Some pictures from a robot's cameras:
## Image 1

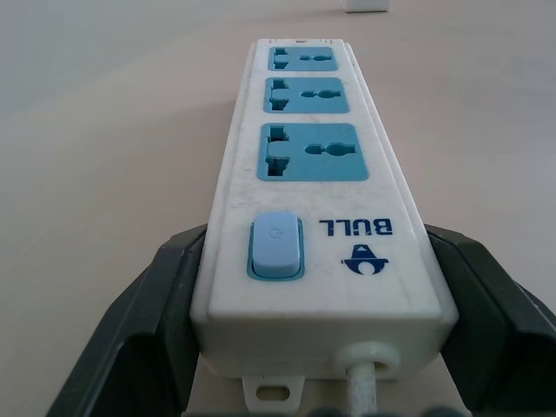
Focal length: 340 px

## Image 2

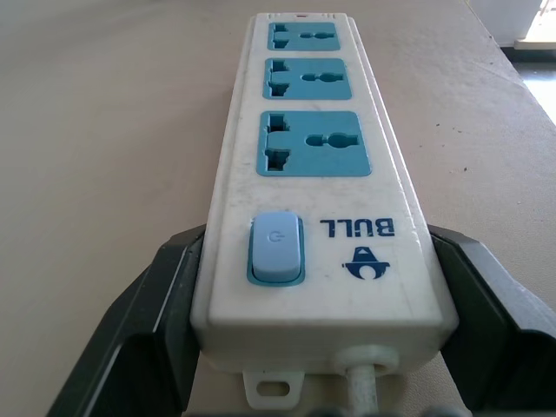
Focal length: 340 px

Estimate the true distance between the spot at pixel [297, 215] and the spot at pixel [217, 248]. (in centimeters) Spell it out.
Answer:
two centimetres
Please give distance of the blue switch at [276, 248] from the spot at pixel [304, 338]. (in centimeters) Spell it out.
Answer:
two centimetres
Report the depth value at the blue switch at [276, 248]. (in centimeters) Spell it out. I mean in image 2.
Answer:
eight centimetres
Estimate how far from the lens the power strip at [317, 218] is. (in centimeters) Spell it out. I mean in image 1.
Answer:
eight centimetres
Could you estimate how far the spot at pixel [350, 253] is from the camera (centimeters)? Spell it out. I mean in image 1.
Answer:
eight centimetres
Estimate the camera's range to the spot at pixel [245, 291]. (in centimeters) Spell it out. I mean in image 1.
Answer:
seven centimetres
